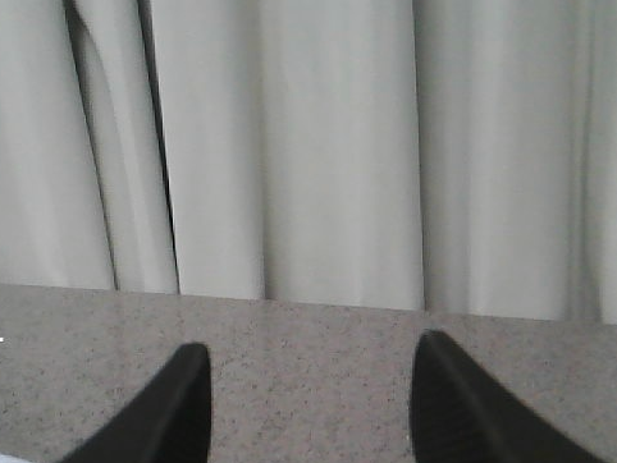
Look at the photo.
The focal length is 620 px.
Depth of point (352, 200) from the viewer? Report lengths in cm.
Looks like 62.5 cm.

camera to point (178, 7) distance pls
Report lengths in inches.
Point (178, 7) sits about 22.8 in away.

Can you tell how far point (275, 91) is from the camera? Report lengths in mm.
It's about 622 mm away.

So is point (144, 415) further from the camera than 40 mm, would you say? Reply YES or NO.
YES

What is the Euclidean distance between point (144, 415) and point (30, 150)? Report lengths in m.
Looks like 0.664 m.

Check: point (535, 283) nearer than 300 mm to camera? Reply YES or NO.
NO

